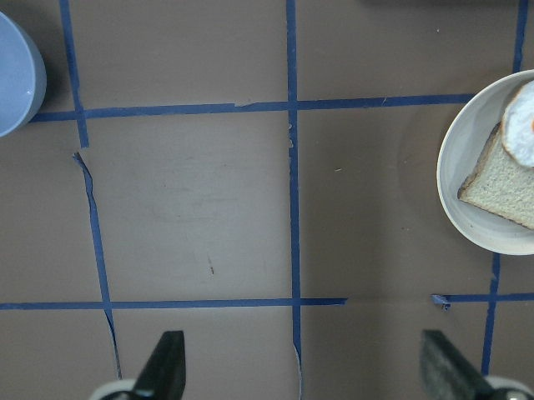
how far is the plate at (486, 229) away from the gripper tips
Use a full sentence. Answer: The straight-line distance between the gripper tips and the plate at (486, 229) is 37 centimeters.
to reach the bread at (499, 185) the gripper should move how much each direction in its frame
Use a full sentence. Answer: Seen from the gripper's frame, the fingertips reach the bread at (499, 185) by moving 24 centimeters right, 5 centimeters up and 27 centimeters forward.
